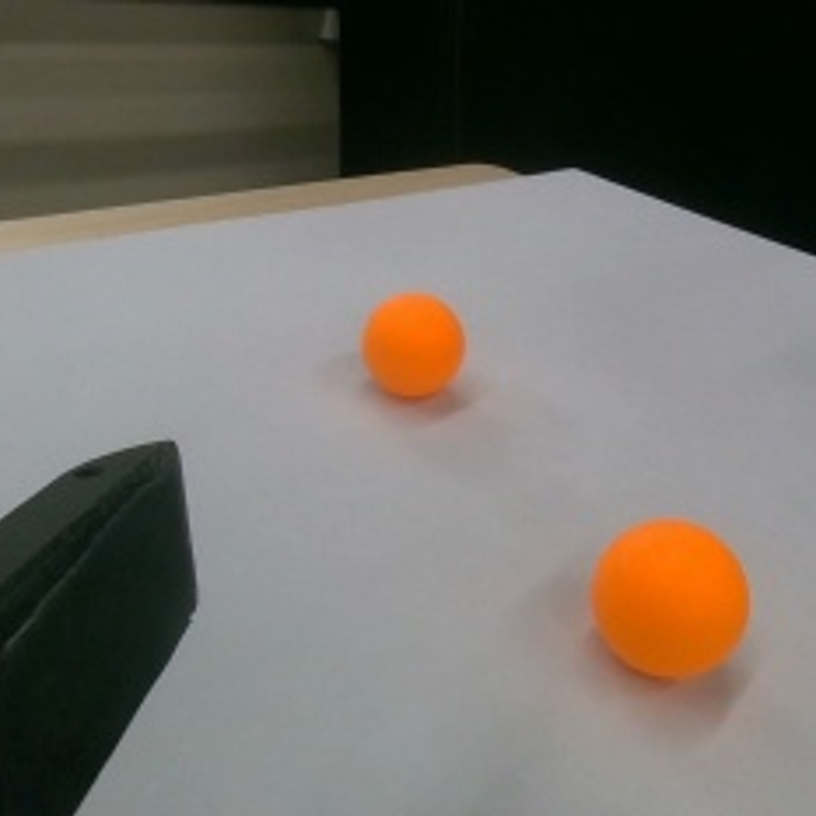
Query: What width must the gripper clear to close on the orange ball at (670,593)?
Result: 1.5 inches
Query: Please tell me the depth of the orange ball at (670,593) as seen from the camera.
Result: 7.2 inches
